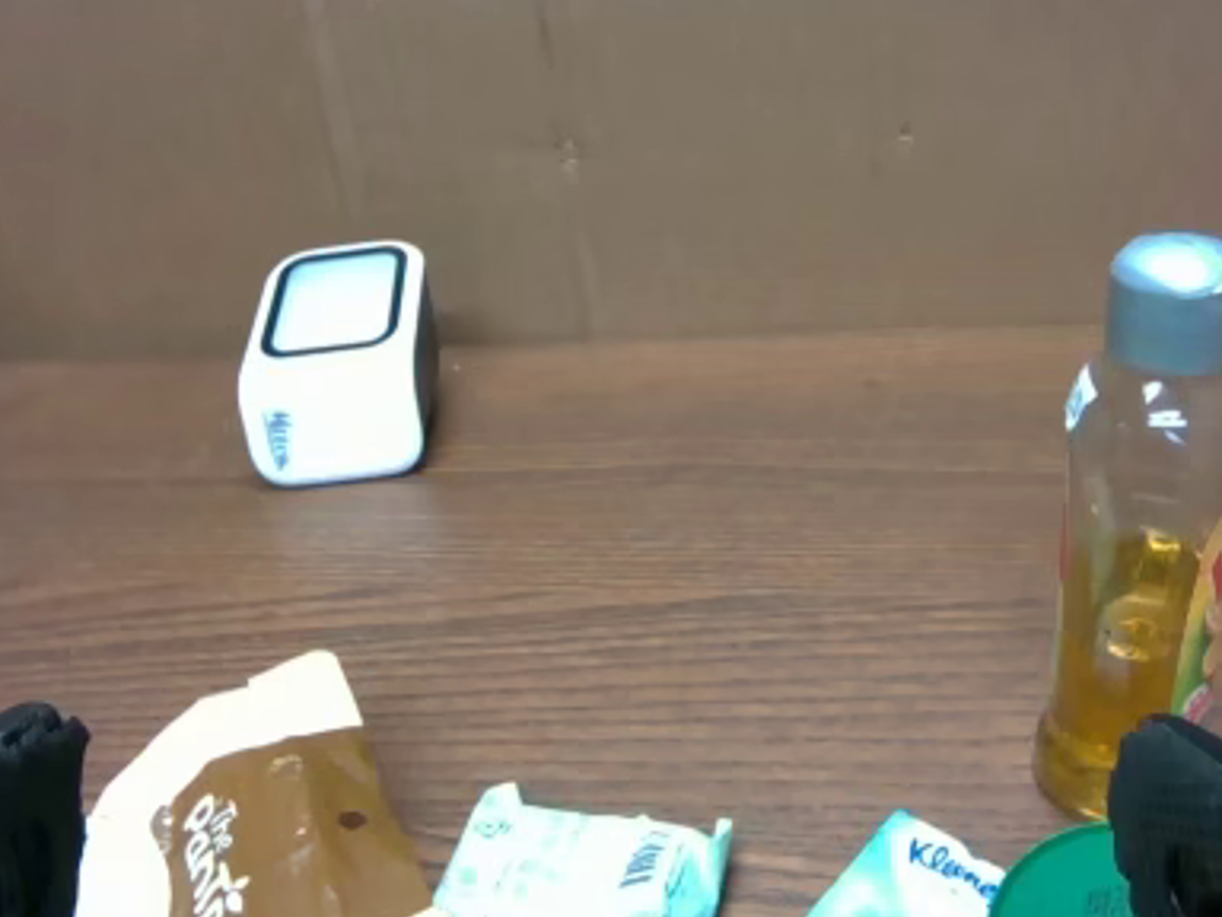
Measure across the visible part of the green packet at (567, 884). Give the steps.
Physical size ≈ 7.2 cm
Edge pixels: (451, 866), (715, 909)
Apparent size = √((715 − 451)² + (909 − 866)²) = 267 px
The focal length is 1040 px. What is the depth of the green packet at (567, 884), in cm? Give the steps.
Depth = focal length × physical size ÷ apparent size = 1040 × 7.2 ÷ 267 = 28.0 cm
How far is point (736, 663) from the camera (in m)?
0.37
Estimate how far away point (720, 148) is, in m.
0.59
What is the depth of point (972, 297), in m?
0.59
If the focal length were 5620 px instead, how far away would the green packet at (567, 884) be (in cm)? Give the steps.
Depth = focal length × physical size ÷ apparent size = 5620 × 7.2 ÷ 267 = 151.6 cm
